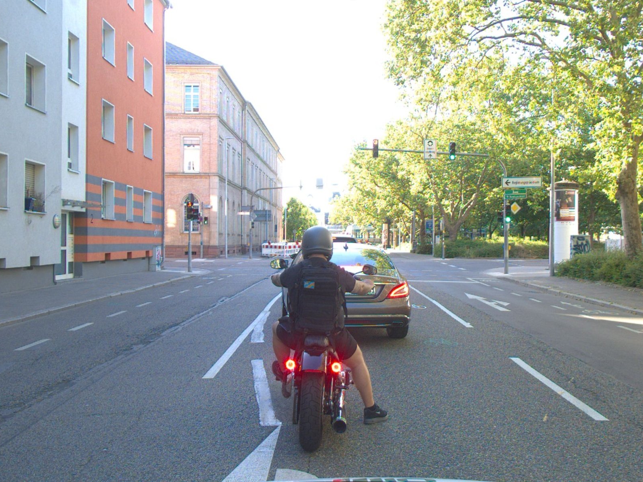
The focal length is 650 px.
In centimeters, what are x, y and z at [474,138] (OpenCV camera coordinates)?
(1170, -746, 4914)

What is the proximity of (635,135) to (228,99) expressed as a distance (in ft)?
126

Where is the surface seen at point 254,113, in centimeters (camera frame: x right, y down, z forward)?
(-663, -1208, 6455)

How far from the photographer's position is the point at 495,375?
7383 millimetres

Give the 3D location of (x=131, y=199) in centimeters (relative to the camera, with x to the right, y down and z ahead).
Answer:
(-782, -161, 2709)

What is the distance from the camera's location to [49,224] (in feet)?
63.1

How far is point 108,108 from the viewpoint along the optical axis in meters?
24.8

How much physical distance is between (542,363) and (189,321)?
7.00m

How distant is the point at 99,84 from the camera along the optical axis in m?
23.2

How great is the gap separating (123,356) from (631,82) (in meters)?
15.1

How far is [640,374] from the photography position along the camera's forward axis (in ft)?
24.6

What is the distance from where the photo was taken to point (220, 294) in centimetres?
1842

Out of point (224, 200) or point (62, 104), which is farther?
point (224, 200)

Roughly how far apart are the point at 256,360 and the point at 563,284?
16.1m

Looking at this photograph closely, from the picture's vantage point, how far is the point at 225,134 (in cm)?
5184

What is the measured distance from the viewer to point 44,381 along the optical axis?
24.5ft

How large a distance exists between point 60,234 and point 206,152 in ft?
95.8

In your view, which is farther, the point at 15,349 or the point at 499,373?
the point at 15,349

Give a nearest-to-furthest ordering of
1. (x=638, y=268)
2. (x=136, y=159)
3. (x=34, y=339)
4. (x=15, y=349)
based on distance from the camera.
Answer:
(x=15, y=349)
(x=34, y=339)
(x=638, y=268)
(x=136, y=159)

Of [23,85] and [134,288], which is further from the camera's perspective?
[134,288]

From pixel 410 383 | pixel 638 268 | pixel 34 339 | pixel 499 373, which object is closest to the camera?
pixel 410 383

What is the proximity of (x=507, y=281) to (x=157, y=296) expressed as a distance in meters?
13.8

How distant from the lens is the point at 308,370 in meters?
4.43
